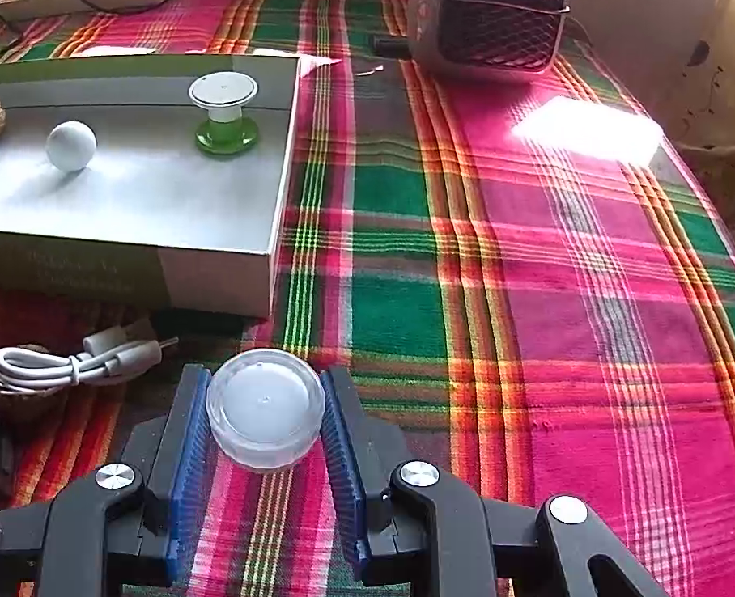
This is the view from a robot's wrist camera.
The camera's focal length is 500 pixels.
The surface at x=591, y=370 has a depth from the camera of 19.1 centimeters.
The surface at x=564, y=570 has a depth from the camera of 6.1 centimeters.
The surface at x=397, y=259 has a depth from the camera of 21.1 centimeters.
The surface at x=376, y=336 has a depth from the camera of 18.7 centimeters.
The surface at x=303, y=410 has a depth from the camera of 11.2 centimeters.
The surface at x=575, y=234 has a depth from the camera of 24.2 centimeters.
